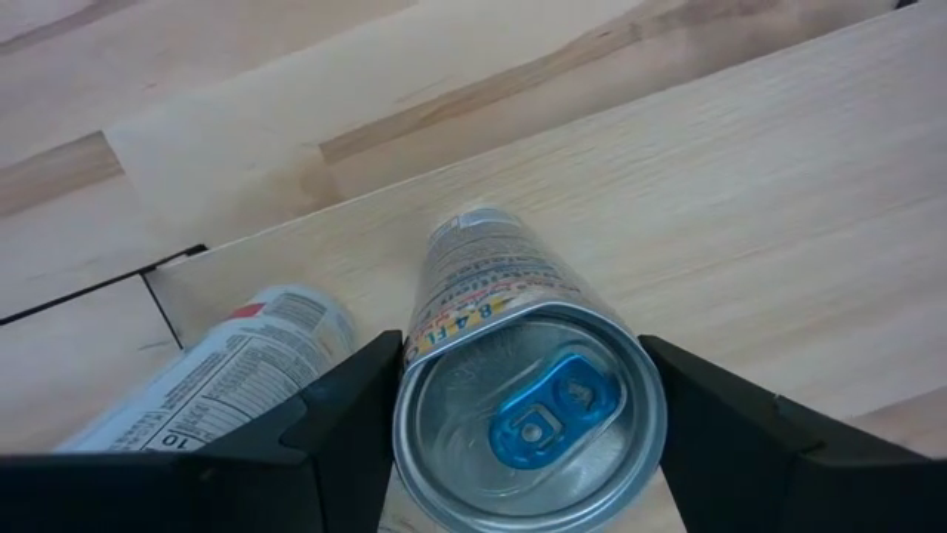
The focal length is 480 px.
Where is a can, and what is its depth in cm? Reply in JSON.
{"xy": [530, 412], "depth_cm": 8.6}
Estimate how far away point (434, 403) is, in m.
0.088
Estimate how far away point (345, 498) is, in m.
0.069
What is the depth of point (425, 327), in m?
0.093
